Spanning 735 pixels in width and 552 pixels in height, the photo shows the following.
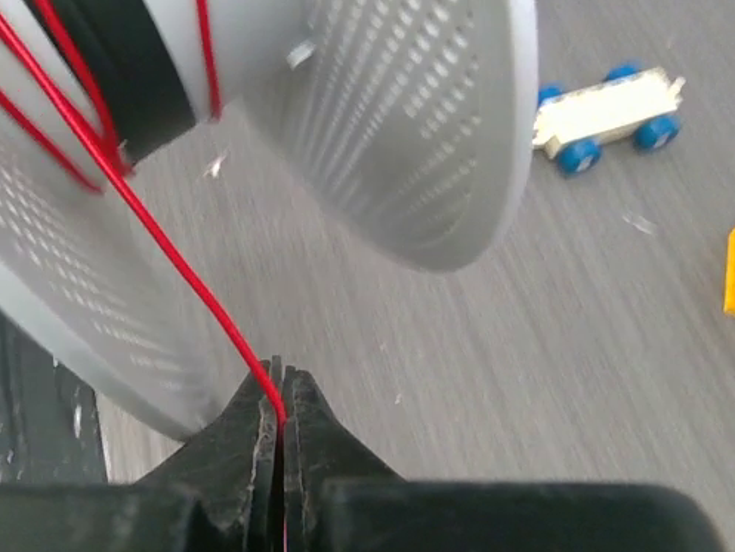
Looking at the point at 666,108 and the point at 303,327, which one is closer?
the point at 303,327

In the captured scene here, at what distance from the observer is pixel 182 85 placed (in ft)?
0.404

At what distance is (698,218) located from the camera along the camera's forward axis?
18.57 inches

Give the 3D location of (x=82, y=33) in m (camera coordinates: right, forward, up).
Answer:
(-0.049, 0.107, 0.042)

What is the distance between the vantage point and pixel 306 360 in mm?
385

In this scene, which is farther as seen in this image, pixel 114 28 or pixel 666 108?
pixel 666 108

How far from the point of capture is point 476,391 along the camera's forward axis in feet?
1.288

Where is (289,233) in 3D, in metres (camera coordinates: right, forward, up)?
(-0.053, 0.420, 0.028)

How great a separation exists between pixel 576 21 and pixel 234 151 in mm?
297

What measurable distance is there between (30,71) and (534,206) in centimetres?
39.4

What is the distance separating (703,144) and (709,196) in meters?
0.045

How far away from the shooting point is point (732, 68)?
539mm

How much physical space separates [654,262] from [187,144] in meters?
0.327

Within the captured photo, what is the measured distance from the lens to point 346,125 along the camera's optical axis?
0.475 ft

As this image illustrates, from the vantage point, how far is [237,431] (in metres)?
0.098

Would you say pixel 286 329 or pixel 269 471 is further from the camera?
pixel 286 329

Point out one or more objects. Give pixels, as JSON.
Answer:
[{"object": "cable", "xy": [219, 312]}]

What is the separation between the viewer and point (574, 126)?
453 millimetres
